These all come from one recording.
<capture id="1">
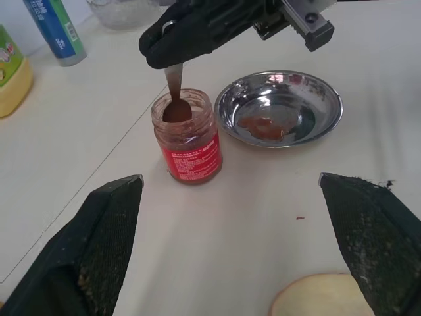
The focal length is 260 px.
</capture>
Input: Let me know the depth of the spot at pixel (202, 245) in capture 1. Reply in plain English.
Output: I'd say 21.9 cm.
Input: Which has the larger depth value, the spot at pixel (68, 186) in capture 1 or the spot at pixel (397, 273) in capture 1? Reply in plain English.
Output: The spot at pixel (68, 186) in capture 1 is the farther one.
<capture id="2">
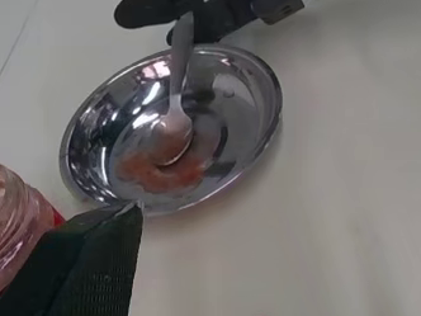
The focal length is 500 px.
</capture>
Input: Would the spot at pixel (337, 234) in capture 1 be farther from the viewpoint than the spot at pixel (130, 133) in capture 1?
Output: no
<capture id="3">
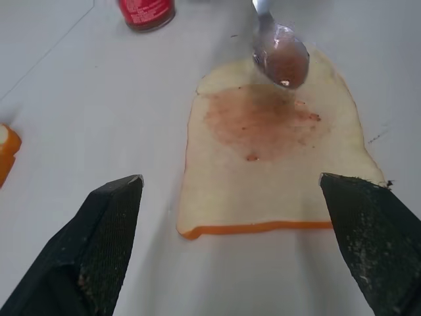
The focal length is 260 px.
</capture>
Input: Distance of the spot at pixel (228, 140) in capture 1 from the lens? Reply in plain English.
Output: Estimated at 30.1 cm.
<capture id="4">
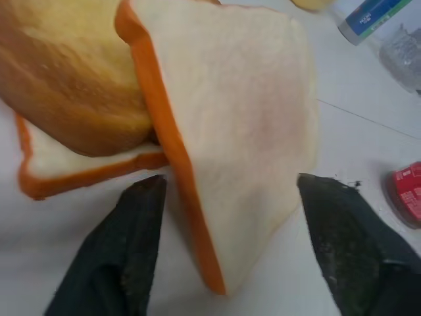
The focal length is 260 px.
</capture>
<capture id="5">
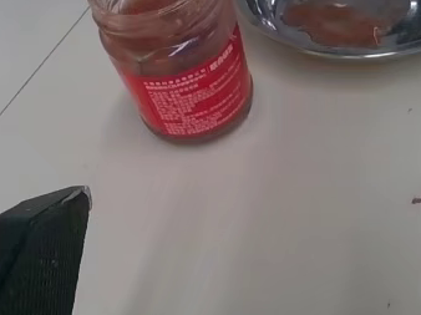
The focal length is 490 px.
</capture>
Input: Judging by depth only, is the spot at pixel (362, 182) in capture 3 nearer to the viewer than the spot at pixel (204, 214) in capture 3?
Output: yes
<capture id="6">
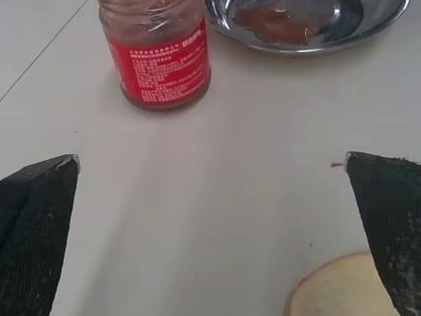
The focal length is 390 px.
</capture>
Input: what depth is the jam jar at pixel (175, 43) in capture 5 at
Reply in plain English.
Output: Close to 19.0 cm.
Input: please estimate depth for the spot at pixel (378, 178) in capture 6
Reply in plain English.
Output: Estimated at 8.9 cm.
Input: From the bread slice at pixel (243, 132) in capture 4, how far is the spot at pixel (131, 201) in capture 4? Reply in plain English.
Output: It's about 5.7 cm.
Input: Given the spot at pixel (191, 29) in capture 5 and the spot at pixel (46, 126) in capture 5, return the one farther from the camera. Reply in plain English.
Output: The spot at pixel (46, 126) in capture 5 is further.
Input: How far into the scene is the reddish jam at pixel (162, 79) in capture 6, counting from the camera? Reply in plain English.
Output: Approximately 21.6 cm.
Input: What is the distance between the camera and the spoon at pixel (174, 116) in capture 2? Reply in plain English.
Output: About 33.8 cm from the camera.
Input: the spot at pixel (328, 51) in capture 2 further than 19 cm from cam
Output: yes
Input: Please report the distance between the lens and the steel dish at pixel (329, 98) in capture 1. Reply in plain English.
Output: 29.5 cm from the camera.
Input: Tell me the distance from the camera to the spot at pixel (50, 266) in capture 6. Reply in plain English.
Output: The spot at pixel (50, 266) in capture 6 sits about 7.8 cm away.
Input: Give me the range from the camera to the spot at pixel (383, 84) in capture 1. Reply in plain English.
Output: About 32.8 cm from the camera.
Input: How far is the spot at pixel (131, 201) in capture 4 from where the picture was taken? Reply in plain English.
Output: About 8.5 cm.
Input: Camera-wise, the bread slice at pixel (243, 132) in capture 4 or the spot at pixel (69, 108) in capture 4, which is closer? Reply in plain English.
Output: The spot at pixel (69, 108) in capture 4 is closer to the camera.
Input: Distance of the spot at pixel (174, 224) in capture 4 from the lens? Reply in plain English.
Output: Maybe 11.3 cm.
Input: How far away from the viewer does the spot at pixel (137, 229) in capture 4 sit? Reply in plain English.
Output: It's about 7.0 cm away.
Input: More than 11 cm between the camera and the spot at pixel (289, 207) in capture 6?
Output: yes
